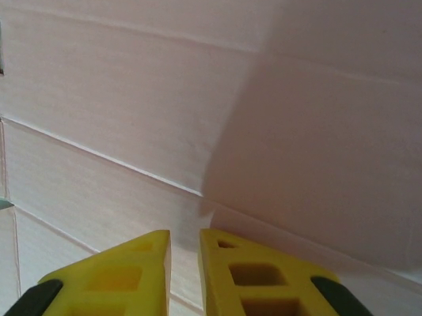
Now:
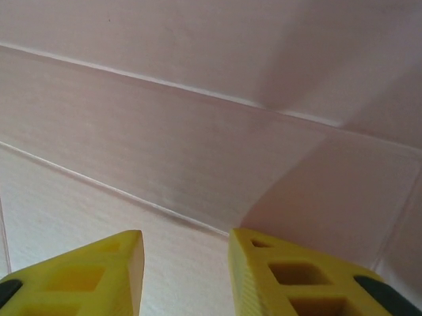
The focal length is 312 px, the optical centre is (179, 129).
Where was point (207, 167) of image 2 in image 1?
hidden
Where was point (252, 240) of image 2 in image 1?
on the gripper
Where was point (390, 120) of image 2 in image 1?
out of view
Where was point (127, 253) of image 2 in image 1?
on the gripper
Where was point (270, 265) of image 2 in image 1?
on the gripper
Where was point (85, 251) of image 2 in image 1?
on the gripper
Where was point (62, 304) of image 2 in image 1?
on the gripper
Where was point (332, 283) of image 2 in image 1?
on the gripper
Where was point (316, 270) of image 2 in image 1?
on the gripper
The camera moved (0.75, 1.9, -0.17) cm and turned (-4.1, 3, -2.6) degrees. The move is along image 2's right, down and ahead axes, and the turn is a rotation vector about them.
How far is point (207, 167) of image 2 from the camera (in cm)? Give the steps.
Same point in image 1: hidden, so can't triangulate
Estimated depth: about 9.3 cm
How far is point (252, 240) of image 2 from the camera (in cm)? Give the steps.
Same point in image 1: it moves with the camera, so can't triangulate
Estimated depth: about 8.1 cm
